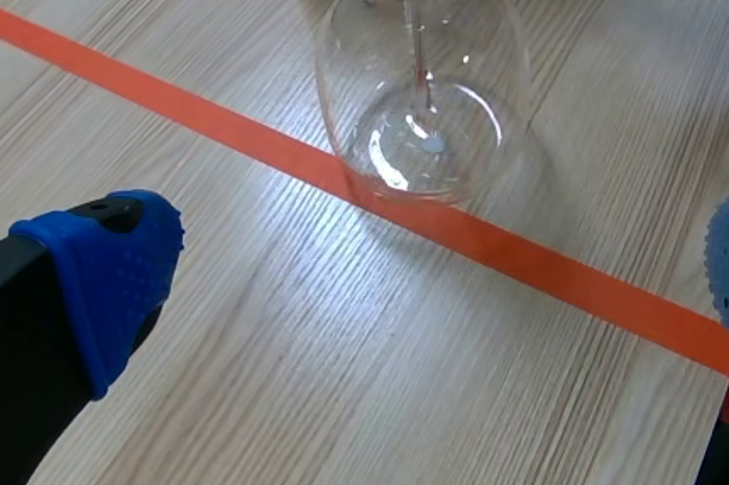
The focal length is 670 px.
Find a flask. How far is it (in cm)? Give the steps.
Pixel: (423, 70)
Edge pixels: (332, 6), (511, 6)
Apparent size = 511 - 332 = 179 px
True size ≈ 7.3 cm
Depth = focal length × true size / apparent size = 670 × 7.3 / 179 = 27.3 cm
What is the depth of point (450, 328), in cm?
28.4
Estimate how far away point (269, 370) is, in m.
0.28
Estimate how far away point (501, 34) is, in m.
0.26
